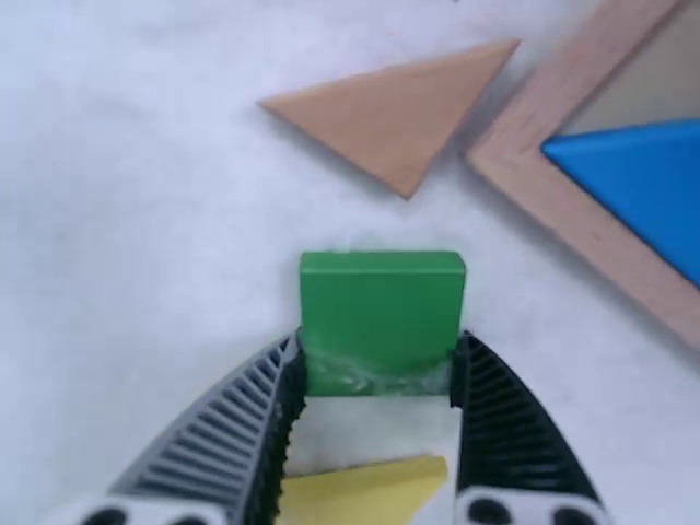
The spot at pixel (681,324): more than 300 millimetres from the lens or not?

Nope

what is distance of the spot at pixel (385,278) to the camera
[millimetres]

113 millimetres

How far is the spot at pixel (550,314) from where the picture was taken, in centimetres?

12.8 centimetres

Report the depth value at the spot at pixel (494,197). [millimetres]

116 millimetres

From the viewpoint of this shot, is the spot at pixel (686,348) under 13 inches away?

Yep

